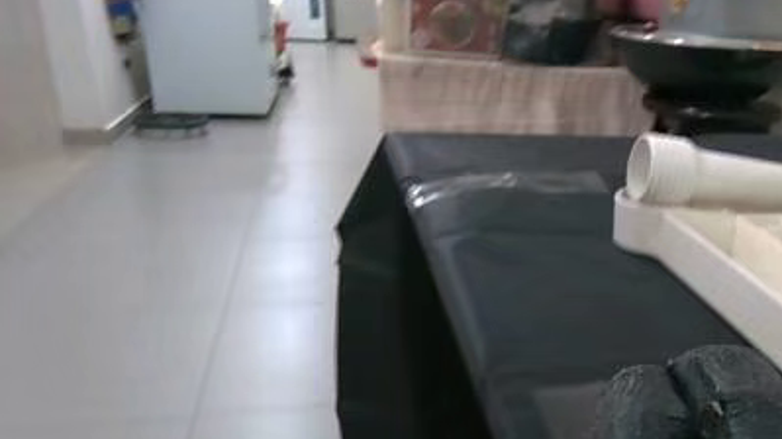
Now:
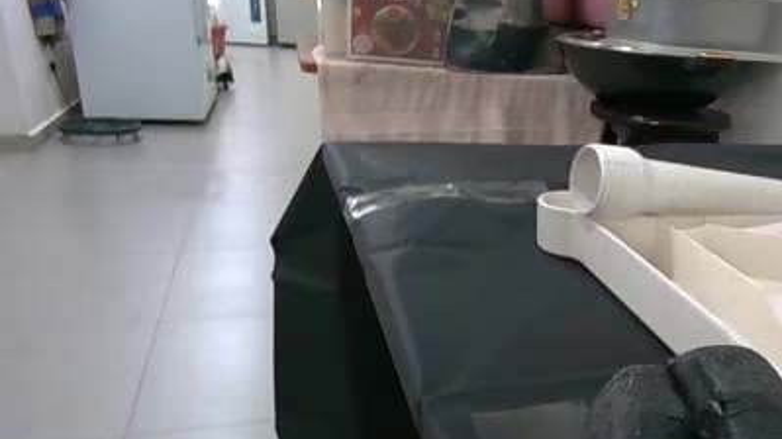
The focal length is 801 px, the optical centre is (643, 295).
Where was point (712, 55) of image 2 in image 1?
[764, 47]
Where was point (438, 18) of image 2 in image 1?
[493, 13]
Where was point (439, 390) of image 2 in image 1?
[503, 368]
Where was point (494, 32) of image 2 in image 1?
[548, 26]
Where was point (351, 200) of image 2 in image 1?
[414, 189]
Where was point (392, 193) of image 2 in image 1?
[453, 181]
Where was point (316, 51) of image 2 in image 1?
[376, 47]
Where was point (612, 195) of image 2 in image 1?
[668, 183]
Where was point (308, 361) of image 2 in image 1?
[369, 345]
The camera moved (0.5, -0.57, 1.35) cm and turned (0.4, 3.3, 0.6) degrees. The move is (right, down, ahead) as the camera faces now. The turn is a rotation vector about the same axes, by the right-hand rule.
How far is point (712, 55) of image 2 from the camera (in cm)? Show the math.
Same point in image 1: (764, 47)
Lens distortion: small
With the camera's turn undone = (764, 47) rotated by (-0.4, -3.3, -0.6) degrees = (714, 54)
Disparity in x = 714 − 712 = 2 px, too small to triangulate
Depth ≈ 130.5 cm
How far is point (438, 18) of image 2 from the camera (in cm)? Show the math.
Same point in image 1: (493, 13)
Lens distortion: small
With the camera's turn undone = (493, 13) rotated by (-0.4, -3.3, -0.6) degrees = (442, 18)
Disparity in x = 442 − 438 = 4 px, too small to triangulate
Depth ≈ 146.8 cm
